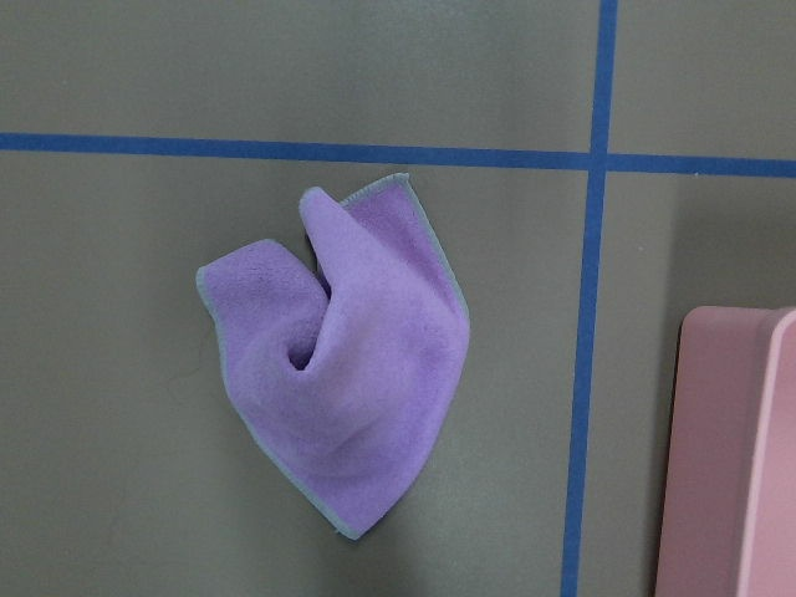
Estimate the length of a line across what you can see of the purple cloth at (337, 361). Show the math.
True span: about 14.9 cm
Opposite edges: (236, 409), (465, 302)
Span in the image = sqrt((465 - 236)^2 + (409 - 302)^2) = 253 px
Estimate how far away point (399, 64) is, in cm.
33.2
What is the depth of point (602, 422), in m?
0.343
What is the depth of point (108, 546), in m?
0.360
